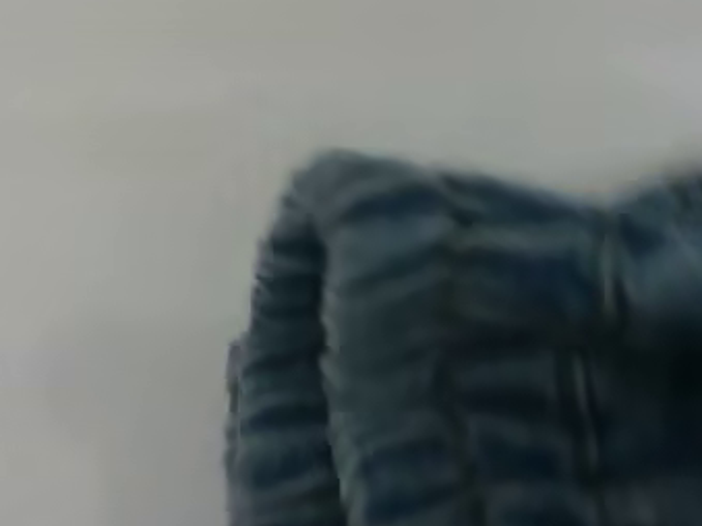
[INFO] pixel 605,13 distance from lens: 25 cm
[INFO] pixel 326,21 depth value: 24 cm
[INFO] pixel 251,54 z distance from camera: 24 cm
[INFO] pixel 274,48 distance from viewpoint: 24 cm
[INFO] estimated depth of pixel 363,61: 24 cm
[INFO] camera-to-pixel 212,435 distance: 20 cm
